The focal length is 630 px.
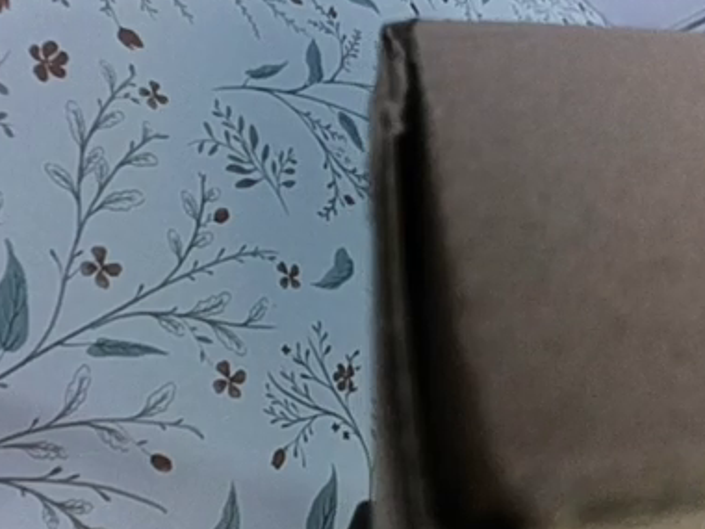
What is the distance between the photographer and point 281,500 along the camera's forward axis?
231 millimetres

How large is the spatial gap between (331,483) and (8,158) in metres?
0.173

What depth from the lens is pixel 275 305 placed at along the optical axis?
256mm

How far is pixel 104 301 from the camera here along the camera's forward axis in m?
0.205

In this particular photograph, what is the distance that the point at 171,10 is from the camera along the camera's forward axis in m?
0.255

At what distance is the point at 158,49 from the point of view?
9.67 inches

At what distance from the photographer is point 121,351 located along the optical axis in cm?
20.5

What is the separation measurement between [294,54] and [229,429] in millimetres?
183

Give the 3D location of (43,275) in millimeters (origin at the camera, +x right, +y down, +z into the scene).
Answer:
(-101, 5, 191)

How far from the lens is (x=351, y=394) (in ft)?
0.889

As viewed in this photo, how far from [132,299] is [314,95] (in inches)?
5.75

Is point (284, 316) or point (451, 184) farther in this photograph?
point (284, 316)

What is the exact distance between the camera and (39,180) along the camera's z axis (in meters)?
0.197

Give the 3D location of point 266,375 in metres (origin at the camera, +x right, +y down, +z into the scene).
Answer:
(-0.034, 0.044, 0.244)

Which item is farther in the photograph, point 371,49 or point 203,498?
point 371,49

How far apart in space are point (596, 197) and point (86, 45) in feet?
0.735

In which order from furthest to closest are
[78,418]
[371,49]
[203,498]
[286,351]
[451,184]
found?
[371,49] → [286,351] → [203,498] → [78,418] → [451,184]

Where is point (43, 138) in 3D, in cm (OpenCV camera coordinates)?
(-10.9, -4.2, 20.2)

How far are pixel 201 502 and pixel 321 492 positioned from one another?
55 millimetres

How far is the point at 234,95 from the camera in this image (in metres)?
0.270

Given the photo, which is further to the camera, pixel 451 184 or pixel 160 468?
pixel 160 468

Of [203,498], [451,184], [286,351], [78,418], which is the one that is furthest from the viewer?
[286,351]

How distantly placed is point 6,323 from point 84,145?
0.071m
